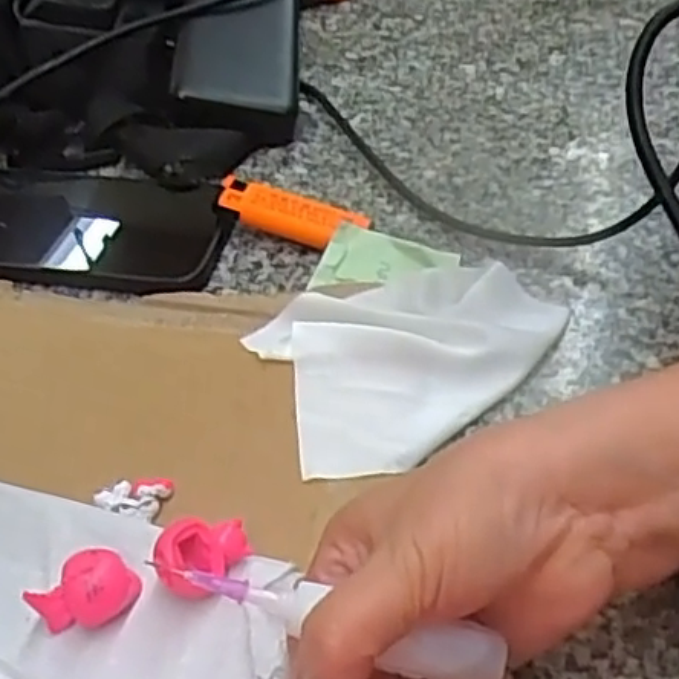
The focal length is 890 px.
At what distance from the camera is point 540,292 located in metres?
0.420

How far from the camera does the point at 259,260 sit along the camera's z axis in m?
0.456

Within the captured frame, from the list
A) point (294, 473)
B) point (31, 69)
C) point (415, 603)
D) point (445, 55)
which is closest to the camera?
point (415, 603)

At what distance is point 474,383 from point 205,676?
160 millimetres

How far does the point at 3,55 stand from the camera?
0.525 m

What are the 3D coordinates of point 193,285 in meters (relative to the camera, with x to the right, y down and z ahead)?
(-0.071, -0.026, 0.438)

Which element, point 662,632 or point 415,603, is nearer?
point 415,603

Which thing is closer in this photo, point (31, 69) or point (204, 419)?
point (204, 419)

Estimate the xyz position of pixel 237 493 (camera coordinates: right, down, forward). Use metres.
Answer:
(-0.040, 0.060, 0.348)

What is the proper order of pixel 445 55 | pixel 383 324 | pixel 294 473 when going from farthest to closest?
pixel 445 55
pixel 383 324
pixel 294 473

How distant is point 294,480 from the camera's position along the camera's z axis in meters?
0.347

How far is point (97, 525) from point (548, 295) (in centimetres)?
22.6

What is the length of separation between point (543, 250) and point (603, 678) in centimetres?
21.4

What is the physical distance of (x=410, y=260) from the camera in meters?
0.431

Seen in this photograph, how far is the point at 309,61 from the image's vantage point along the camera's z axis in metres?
0.598

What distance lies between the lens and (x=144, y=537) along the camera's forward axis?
0.325 metres

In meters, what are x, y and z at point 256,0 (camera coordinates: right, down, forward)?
(-0.054, -0.218, 0.583)

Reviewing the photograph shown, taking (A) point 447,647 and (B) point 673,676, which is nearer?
(A) point 447,647

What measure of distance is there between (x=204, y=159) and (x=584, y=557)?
341 mm

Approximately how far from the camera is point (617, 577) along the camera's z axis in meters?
0.257

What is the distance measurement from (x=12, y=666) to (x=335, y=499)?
0.410ft

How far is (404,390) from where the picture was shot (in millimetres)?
376

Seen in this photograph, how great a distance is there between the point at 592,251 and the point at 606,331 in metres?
0.053
